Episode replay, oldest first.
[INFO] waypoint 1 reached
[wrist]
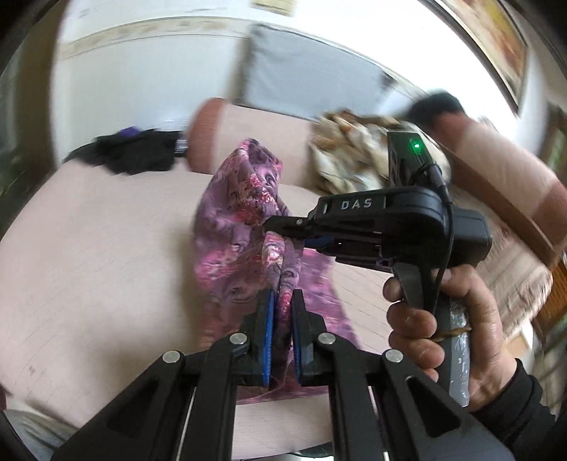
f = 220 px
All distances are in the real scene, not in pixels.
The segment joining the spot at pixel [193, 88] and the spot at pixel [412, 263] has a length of 38 in.
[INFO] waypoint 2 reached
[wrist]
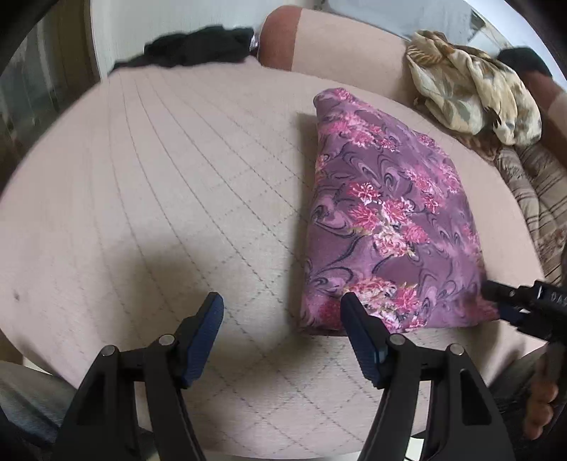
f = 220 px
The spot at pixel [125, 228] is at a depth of 6 in.
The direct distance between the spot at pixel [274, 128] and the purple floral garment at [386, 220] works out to 8 in.
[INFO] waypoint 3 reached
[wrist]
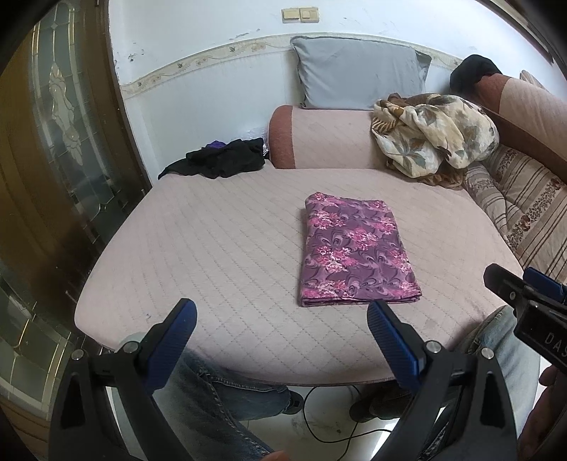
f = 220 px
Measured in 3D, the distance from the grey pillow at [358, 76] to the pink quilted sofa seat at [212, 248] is 35 in.
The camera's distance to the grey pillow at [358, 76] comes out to 28 in.
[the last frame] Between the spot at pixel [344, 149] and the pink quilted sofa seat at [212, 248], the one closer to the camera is the pink quilted sofa seat at [212, 248].
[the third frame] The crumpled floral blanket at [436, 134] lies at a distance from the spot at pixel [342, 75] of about 18 in.
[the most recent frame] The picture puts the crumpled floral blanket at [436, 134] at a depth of 21 in.
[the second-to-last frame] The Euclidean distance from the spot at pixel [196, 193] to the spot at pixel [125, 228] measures 3 in.
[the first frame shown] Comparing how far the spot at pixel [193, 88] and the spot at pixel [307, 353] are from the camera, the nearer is the spot at pixel [307, 353].
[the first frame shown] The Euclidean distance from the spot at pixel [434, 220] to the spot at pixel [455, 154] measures 34 in.
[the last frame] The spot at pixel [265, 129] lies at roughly 39 in from the camera.
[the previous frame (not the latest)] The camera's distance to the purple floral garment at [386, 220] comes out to 6 in.
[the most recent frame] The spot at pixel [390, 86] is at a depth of 28 in.
